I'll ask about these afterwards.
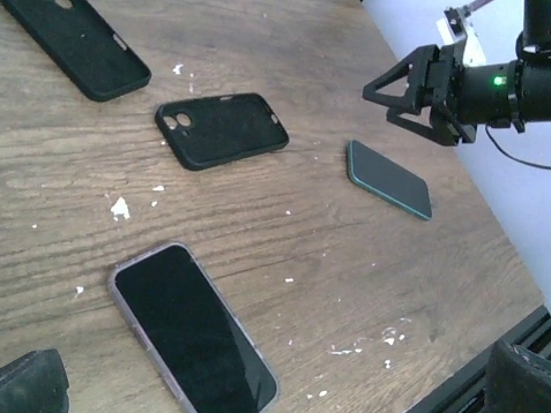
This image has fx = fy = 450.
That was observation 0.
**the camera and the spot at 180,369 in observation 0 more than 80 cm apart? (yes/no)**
No.

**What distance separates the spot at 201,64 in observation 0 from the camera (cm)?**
Roughly 52.1 cm from the viewpoint.

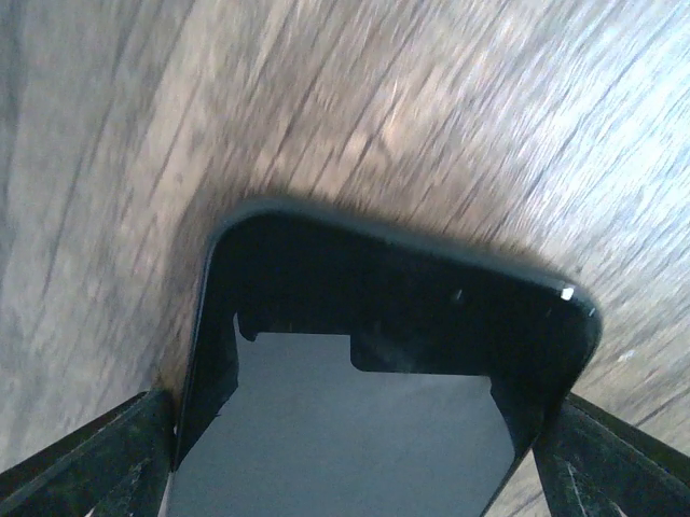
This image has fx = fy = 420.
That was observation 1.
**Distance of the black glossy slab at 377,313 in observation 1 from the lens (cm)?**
8.2 cm, roughly.

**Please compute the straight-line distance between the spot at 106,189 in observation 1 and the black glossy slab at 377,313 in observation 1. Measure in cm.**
Around 5.5 cm.

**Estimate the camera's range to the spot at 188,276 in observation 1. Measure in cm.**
The depth is 8.2 cm.

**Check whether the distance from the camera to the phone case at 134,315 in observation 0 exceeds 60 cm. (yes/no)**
No.

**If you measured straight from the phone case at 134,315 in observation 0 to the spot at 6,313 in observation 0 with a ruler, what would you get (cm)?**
Best guess: 8.1 cm.

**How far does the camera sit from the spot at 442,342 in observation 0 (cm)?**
Looks like 51.4 cm.

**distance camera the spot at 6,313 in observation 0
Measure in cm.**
About 28.6 cm from the camera.

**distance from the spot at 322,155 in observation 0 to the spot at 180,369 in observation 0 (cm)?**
Roughly 32.8 cm.

